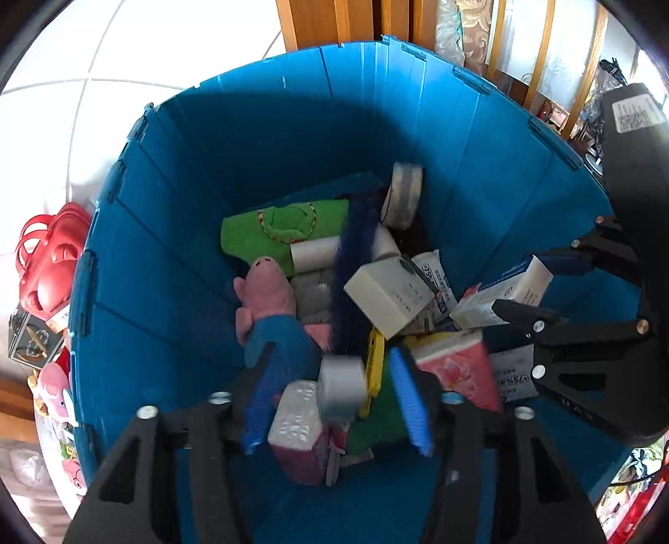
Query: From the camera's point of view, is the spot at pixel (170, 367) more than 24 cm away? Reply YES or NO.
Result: NO
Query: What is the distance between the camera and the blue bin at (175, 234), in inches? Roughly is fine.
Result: around 10 in
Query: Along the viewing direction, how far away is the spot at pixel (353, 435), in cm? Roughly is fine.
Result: around 25 cm
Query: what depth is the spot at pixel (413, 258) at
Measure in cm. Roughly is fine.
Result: around 36 cm
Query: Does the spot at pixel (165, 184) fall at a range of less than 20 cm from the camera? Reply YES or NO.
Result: NO
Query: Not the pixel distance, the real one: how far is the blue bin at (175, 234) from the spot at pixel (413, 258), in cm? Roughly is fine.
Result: around 32 cm
